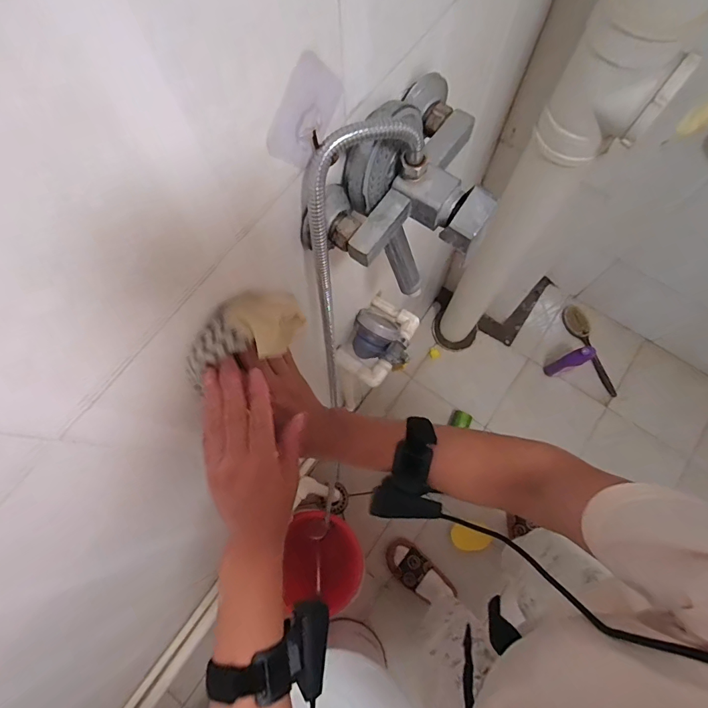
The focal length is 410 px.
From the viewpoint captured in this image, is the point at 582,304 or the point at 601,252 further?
the point at 582,304

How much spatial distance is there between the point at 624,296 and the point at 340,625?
1472mm

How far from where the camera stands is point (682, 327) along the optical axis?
4.856ft

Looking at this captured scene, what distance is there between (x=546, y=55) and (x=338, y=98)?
59.9 centimetres

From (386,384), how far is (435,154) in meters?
1.115

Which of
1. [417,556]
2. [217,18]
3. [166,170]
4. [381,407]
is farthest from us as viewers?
[381,407]

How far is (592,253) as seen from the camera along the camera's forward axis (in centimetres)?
141.0

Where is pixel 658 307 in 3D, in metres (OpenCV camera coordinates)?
(1.086, -0.166, 1.477)

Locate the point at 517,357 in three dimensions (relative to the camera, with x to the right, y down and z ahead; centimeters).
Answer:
(61.3, 1.1, 155.4)

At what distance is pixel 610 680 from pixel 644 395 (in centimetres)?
157.7

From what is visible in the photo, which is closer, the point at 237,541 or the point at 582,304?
the point at 237,541

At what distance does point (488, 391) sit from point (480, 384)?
0.125ft

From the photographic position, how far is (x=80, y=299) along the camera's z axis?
0.702 feet

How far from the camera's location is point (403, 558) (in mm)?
1286

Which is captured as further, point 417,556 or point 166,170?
point 417,556

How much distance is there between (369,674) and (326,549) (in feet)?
1.348

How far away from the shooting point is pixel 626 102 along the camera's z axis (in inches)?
20.62

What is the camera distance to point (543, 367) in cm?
154.6

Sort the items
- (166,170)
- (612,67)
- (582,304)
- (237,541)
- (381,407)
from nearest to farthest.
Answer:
(166,170) → (237,541) → (612,67) → (381,407) → (582,304)

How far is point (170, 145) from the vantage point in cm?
20.2

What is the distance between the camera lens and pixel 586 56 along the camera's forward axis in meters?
0.527

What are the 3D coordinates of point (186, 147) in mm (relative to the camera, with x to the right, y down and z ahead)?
(-85, -105, 211)

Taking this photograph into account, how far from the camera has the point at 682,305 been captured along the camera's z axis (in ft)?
4.617
